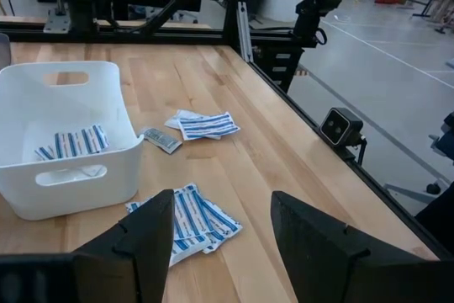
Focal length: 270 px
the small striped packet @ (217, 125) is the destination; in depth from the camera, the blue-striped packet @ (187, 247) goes farther
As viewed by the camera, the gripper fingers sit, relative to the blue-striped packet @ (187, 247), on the right.
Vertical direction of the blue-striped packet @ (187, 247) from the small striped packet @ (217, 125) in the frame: down
